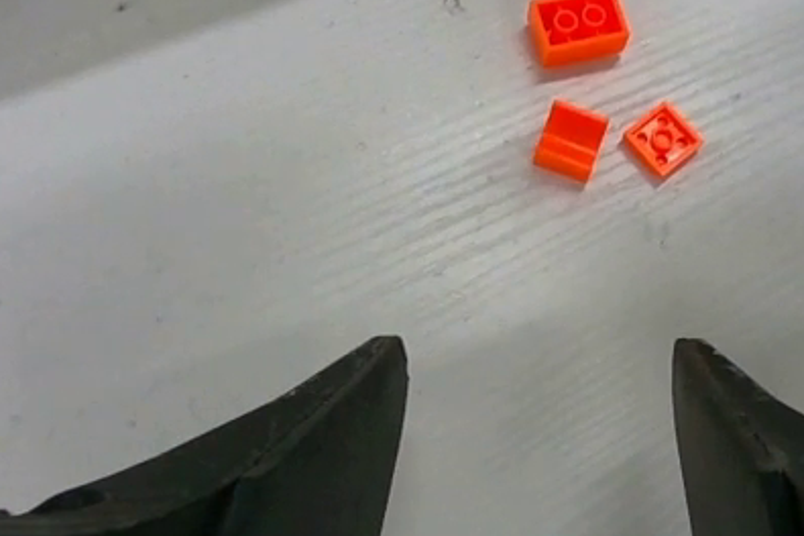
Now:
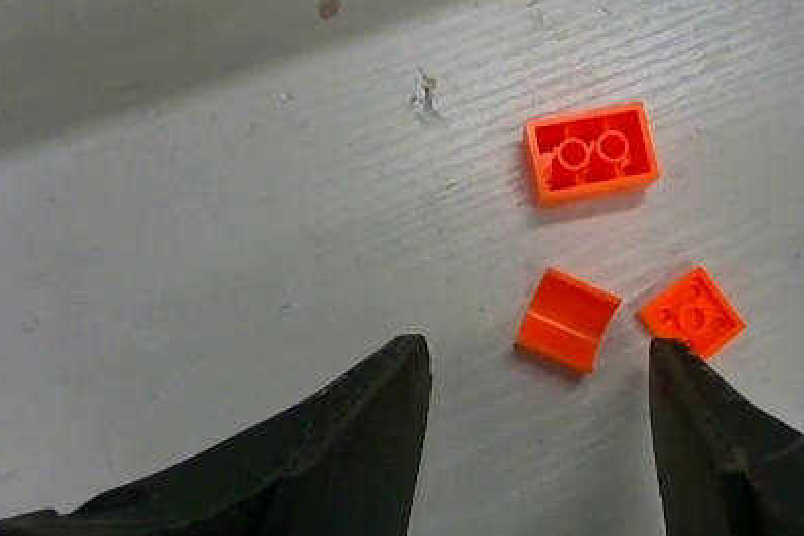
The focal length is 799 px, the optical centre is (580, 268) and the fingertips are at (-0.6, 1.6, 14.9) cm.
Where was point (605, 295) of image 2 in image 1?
[598, 117]
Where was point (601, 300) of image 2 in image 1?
[595, 121]
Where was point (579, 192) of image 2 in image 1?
[571, 47]
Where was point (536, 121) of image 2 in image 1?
[537, 0]
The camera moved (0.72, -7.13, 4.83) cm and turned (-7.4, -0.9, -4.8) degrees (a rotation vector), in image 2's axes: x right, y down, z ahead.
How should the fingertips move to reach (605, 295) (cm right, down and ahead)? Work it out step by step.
In image 1: (598, 117)
Lens distortion: small
Corrected for the turn = (598, 117) rotated by (7.4, 0.9, 4.8) degrees = (629, 9)
Disparity in y = 9 − 295 = -286 px
Pixels from centre = 9 − 268 = -259 px
Depth = (focal length × move down − pixels from centre × move ahead) ÷ disparity = (799 × (-7.13) − (-259) × 4.83) ÷ (-286) = (-5696.87 − (-1250.97)) ÷ (-286) = -4445.9 ÷ (-286) = 15.5 cm
Right of the camera = (x − centre x) × depth ÷ focal length = (605 − 580) × 15.5 ÷ 799 = 0.5 cm
Down from the camera = (y − centre y) × depth ÷ focal length = (295 − 268) × 15.5 ÷ 799 = 0.5 cm
From the fingertips = (right, down, depth) − fingertips = (0.5, 0.5, 15.5) − (-0.6, 1.6, 14.9) = (1.1, -1.1, 0.6) cm
Is that point where the fingertips would close? maybe
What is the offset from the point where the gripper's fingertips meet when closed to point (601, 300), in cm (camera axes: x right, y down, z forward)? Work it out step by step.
In image 1: (595, 121)
Lens distortion: small
Corrected for the turn = (595, 121) rotated by (7.4, 0.9, 4.8) degrees = (625, 13)
Disparity in y = 13 − 300 = -287 px
Pixels from centre = 13 − 268 = -255 px
Depth = (focal length × move down − pixels from centre × move ahead) ÷ disparity = (799 × (-7.13) − (-255) × 4.83) ÷ (-287) = (-5696.87 − (-1231.65)) ÷ (-287) = -4465.22 ÷ (-287) = 15.6 cm
Right of the camera = (x − centre x) × depth ÷ focal length = (601 − 580) × 15.6 ÷ 799 = 0.4 cm
Down from the camera = (y − centre y) × depth ÷ focal length = (300 − 268) × 15.6 ÷ 799 = 0.6 cm
From the fingertips = (right, down, depth) − fingertips = (0.4, 0.6, 15.6) − (-0.6, 1.6, 14.9) = (1.0, -1.0, 0.7) cm
Is that point where the fingertips would close? maybe
